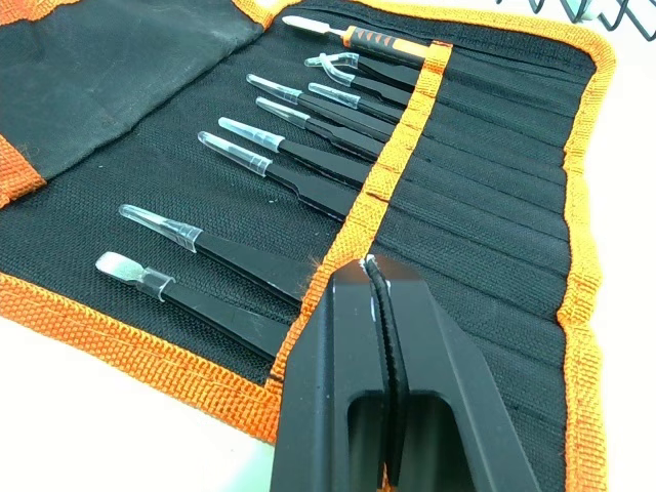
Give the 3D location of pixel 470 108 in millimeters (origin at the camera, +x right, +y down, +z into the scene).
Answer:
(60, -57, 167)

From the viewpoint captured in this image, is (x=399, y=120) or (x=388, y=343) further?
(x=399, y=120)

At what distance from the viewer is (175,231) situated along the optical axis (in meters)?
0.110

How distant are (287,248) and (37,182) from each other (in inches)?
3.03

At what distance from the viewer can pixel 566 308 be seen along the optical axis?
106 mm

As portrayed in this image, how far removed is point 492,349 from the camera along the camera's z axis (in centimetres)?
9.7

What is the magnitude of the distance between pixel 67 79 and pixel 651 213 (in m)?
0.217

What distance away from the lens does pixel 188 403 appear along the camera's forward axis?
0.088 m

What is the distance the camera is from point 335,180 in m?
0.133

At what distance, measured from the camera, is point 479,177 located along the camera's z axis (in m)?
0.140

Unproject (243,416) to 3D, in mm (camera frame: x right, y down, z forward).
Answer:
(-18, 38, 87)

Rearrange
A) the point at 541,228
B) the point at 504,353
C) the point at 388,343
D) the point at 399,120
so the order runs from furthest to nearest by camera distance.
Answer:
the point at 399,120 > the point at 541,228 > the point at 504,353 > the point at 388,343

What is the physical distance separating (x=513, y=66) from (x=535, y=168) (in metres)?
0.070

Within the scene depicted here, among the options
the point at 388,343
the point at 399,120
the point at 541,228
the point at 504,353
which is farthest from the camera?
the point at 399,120

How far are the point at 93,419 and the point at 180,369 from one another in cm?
2.0

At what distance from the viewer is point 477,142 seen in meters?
0.154

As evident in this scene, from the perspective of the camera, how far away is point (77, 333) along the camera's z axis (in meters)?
0.094

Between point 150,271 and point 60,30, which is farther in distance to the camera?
point 60,30

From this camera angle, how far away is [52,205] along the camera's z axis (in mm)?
116

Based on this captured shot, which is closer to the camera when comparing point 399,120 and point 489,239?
point 489,239

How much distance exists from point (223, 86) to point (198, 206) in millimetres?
67

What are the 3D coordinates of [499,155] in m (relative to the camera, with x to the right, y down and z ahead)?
(0.065, -0.033, 0.150)

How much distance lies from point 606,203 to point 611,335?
0.055 meters
